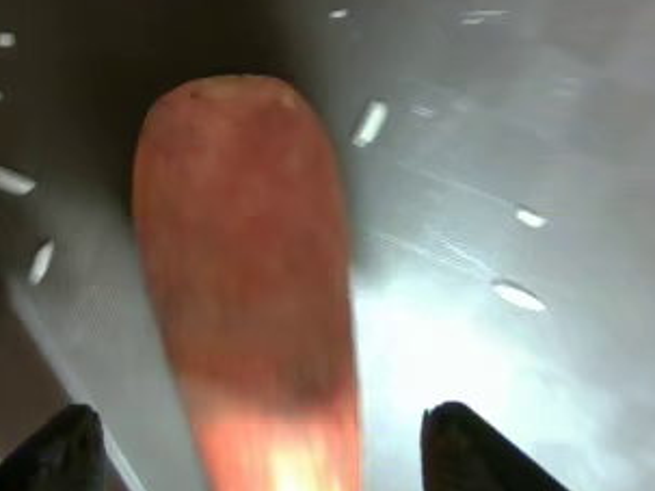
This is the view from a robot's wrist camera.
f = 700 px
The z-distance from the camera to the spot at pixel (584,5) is 105 millimeters.
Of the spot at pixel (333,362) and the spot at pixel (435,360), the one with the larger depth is the spot at pixel (435,360).
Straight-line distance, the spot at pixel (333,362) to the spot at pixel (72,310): 46 millimeters.
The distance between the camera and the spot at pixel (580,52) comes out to 108 millimeters.
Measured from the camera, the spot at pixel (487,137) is 111 millimeters away.
